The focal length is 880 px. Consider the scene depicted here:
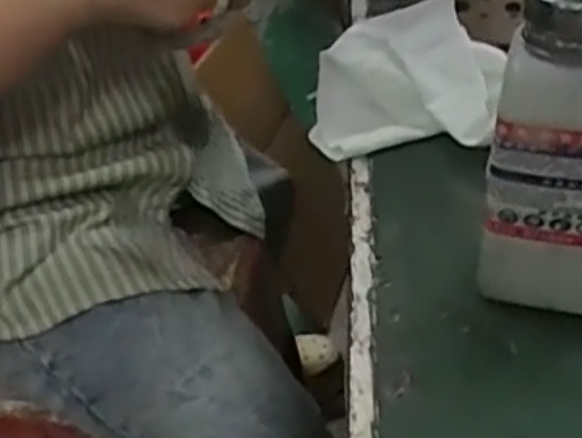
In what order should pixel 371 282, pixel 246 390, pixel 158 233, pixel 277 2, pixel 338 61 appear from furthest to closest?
pixel 277 2
pixel 158 233
pixel 246 390
pixel 338 61
pixel 371 282

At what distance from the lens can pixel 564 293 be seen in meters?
0.338

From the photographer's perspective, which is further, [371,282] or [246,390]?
[246,390]

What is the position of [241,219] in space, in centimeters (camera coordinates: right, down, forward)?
(-4.7, 0.1, 82.8)

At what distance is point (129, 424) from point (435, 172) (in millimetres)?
247

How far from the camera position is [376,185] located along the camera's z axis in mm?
430

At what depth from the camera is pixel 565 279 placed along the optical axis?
0.333 metres

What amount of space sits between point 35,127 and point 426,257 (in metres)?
0.292

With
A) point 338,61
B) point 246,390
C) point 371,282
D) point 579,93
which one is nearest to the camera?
point 579,93

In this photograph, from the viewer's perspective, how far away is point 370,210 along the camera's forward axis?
41.2 centimetres

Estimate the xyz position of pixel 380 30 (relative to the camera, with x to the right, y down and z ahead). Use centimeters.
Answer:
(4.7, -9.8, 45.2)

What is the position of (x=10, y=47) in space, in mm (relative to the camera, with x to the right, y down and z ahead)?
(-162, -99, 498)

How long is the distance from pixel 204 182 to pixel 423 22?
0.401m

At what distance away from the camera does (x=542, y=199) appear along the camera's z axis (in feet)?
1.042

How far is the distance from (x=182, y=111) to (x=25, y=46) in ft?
0.637

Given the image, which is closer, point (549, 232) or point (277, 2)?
point (549, 232)

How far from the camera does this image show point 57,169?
61.0 cm

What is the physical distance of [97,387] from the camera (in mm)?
553

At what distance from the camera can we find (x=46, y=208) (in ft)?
1.970

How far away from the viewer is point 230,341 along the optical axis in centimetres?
55.5

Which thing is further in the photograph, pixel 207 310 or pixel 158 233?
pixel 158 233

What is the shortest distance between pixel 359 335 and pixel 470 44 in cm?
17.8

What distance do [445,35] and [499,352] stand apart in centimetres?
19.1
